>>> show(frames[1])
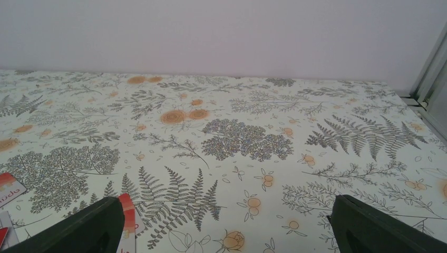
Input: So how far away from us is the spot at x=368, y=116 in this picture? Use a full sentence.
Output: The range from the camera to the spot at x=368, y=116 is 34.5 centimeters.
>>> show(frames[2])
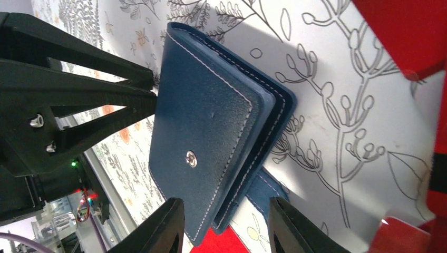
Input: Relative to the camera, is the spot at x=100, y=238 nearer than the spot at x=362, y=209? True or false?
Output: False
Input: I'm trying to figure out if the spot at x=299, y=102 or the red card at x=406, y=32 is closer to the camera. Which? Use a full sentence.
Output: Between the red card at x=406, y=32 and the spot at x=299, y=102, the nearer to the camera turns out to be the red card at x=406, y=32.
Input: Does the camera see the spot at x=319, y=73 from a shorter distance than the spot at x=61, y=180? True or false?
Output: True
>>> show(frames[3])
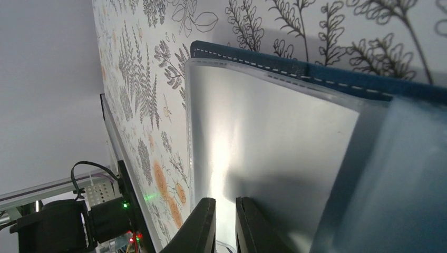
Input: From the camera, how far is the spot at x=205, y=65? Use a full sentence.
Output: The spot at x=205, y=65 has a depth from the camera of 9.7 centimeters.
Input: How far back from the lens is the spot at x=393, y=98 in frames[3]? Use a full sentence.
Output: The spot at x=393, y=98 in frames[3] lies at roughly 4.5 centimeters from the camera.
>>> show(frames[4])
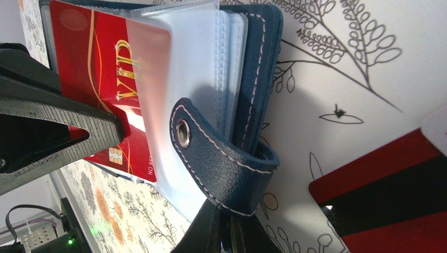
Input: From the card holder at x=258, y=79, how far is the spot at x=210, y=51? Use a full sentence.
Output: From the card holder at x=258, y=79 to the spot at x=210, y=51 it is 1.9 centimeters.
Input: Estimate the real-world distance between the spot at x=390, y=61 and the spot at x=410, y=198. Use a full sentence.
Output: Measured in 3D, the distance from the spot at x=390, y=61 to the spot at x=410, y=198 is 3.3 centimeters.
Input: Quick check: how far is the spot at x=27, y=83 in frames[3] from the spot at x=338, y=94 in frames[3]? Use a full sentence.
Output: In the real scene, the spot at x=27, y=83 in frames[3] and the spot at x=338, y=94 in frames[3] are separated by 59.9 centimeters, point to point.
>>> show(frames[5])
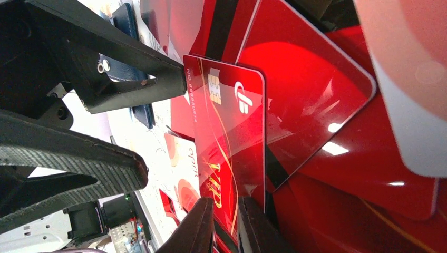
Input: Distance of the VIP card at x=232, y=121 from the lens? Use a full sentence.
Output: Relative to the camera, the VIP card at x=232, y=121 sits at a depth of 8.8 centimeters.
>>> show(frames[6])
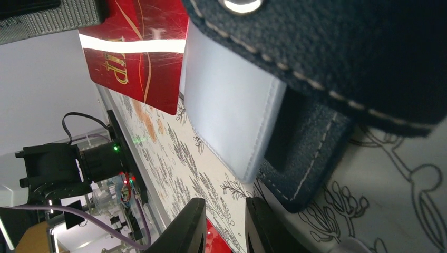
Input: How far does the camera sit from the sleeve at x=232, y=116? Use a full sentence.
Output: The sleeve at x=232, y=116 lies at roughly 6.4 centimeters from the camera.
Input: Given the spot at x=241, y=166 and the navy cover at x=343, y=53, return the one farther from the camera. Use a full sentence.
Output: Comparing how far the spot at x=241, y=166 and the navy cover at x=343, y=53 are from the camera, the farther is the spot at x=241, y=166.
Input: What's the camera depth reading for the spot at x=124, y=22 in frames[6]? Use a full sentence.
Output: The distance from the camera to the spot at x=124, y=22 in frames[6] is 9.6 centimeters.
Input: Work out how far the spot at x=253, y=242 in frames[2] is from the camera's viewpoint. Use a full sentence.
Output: From the lens, the spot at x=253, y=242 in frames[2] is about 12.9 centimeters away.
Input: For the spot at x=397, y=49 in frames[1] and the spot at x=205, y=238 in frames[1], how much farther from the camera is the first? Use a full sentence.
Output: The front-to-back separation from the spot at x=205, y=238 in frames[1] back to the spot at x=397, y=49 in frames[1] is 19.5 centimeters.
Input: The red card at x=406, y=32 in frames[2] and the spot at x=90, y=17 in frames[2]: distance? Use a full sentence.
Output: Going straight from the red card at x=406, y=32 in frames[2] to the spot at x=90, y=17 in frames[2] covers 26.3 centimeters.
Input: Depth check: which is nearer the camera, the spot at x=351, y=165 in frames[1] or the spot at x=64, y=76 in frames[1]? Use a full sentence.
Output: The spot at x=351, y=165 in frames[1] and the spot at x=64, y=76 in frames[1] differ in depth, and the closer of them is the spot at x=351, y=165 in frames[1].
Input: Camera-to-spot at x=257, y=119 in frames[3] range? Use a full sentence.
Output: The spot at x=257, y=119 in frames[3] appears at a camera distance of 8.0 centimeters.
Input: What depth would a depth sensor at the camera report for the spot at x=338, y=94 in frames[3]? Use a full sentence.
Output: From the lens, the spot at x=338, y=94 in frames[3] is about 5.4 centimeters away.
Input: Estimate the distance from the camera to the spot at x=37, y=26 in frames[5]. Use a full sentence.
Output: From where the picture was taken, the spot at x=37, y=26 in frames[5] is about 10.4 centimeters away.
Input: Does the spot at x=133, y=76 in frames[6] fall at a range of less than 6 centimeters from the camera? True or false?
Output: False
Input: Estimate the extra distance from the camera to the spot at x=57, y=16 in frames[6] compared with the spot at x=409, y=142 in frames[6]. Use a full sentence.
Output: The distance from the camera to the spot at x=57, y=16 in frames[6] exceeds that to the spot at x=409, y=142 in frames[6] by 5.1 centimeters.
